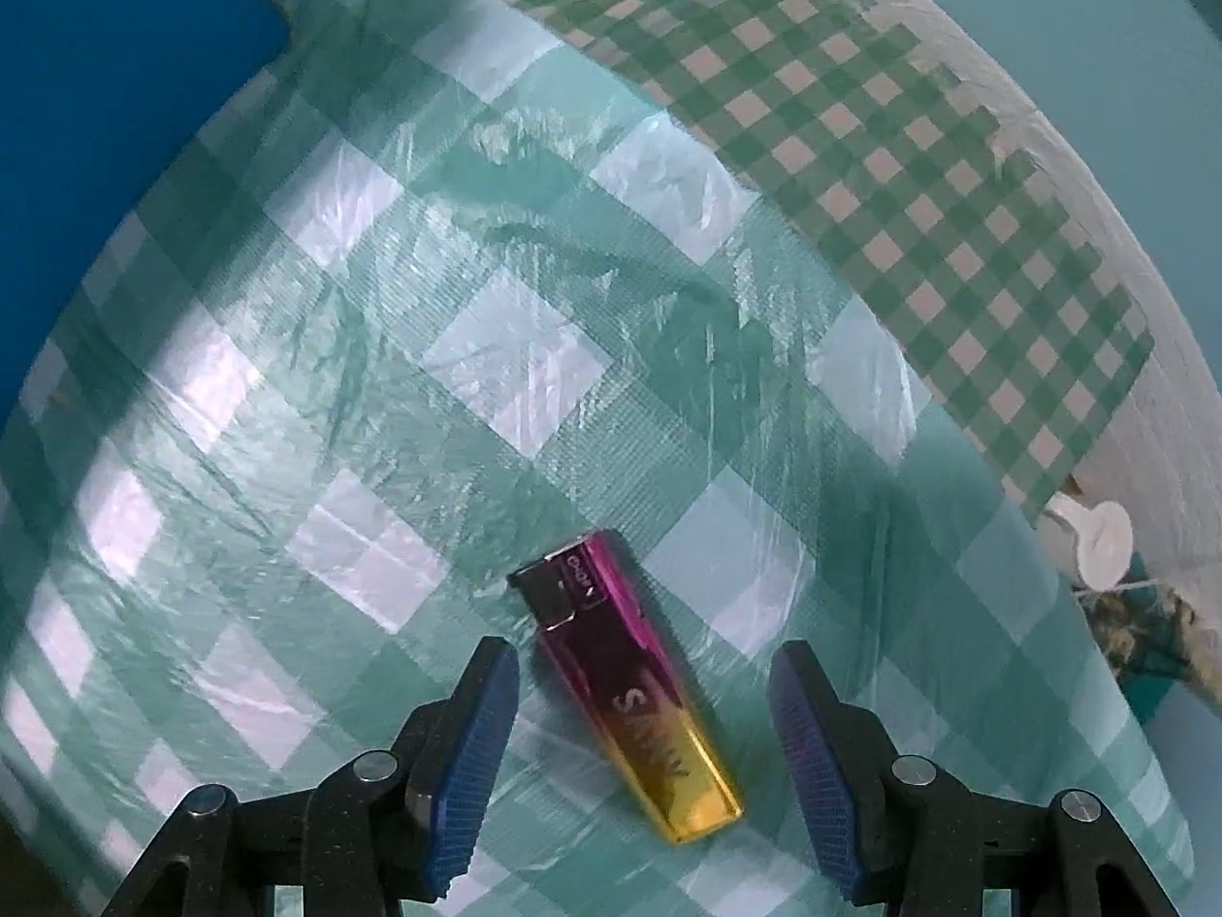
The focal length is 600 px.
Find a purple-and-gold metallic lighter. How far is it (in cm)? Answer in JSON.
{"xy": [609, 653], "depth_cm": 12.7}
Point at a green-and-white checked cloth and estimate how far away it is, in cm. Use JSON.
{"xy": [436, 311], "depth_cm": 12.9}
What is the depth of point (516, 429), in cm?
13.2
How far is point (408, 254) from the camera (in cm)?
12.7
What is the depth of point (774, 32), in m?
0.440
